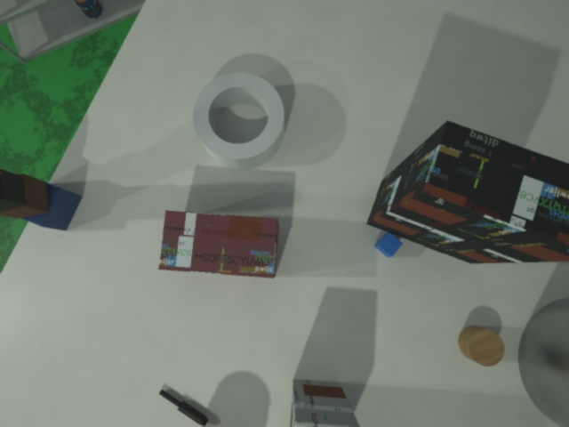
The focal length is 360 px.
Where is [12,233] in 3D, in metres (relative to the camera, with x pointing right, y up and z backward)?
(-0.912, -0.067, -1.223)

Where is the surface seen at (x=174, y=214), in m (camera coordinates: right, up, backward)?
(-0.125, -0.002, -0.416)

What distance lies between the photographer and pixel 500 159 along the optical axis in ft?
0.936

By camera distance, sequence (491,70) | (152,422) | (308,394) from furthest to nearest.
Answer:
(491,70) > (152,422) > (308,394)

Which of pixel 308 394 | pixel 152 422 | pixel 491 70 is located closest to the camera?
pixel 308 394

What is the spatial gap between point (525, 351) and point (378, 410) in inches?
7.66

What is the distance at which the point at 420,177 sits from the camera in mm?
307

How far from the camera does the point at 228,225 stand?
0.414 meters

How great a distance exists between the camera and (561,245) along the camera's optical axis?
277 millimetres

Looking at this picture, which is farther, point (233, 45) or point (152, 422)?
point (233, 45)

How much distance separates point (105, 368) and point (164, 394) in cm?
8.5

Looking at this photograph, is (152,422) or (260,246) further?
(152,422)

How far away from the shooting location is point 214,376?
18.05 inches

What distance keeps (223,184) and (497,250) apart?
33.2cm

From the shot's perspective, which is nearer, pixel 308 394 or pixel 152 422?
pixel 308 394

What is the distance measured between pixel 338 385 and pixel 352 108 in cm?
36.5

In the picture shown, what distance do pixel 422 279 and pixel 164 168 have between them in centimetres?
37.7

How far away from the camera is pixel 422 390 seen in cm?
45.5

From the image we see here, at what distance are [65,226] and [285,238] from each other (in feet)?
0.956

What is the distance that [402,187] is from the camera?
0.358 meters

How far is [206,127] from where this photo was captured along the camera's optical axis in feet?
1.499

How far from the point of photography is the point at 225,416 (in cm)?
45.1

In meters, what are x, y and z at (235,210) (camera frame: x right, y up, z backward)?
(-0.066, 0.004, -0.490)
